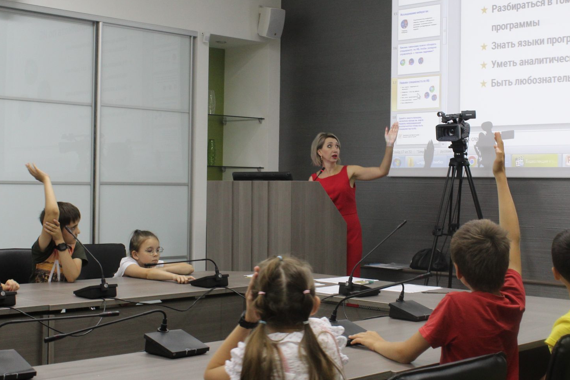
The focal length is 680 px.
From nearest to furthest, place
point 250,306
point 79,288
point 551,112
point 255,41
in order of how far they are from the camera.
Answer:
point 250,306 < point 79,288 < point 551,112 < point 255,41

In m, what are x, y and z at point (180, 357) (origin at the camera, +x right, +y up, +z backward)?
(-0.30, -0.48, -1.96)

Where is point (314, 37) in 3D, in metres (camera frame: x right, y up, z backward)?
(0.27, 1.38, -6.18)

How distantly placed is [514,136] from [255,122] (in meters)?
2.66

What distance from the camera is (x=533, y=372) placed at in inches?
104

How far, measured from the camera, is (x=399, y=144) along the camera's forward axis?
5.30 meters

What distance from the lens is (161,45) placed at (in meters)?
5.68

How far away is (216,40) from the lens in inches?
244

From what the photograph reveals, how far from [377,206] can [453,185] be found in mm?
922

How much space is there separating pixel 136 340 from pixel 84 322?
10.3 inches

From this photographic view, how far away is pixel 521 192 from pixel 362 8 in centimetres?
212

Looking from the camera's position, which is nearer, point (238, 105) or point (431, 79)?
point (431, 79)

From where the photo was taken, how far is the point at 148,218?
5.63 m

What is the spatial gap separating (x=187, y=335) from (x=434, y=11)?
3672 mm

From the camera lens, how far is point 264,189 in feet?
16.2

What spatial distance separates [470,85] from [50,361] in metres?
3.35

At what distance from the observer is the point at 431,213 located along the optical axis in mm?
5229

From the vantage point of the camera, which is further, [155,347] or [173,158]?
[173,158]

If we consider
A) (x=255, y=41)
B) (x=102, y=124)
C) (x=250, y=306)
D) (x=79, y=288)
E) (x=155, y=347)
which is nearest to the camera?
(x=250, y=306)

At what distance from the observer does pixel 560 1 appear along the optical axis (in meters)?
4.37

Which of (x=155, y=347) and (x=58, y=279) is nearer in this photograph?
(x=155, y=347)

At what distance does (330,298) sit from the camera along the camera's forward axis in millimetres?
3091

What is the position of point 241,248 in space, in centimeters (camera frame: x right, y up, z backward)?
(-32, -43, -504)
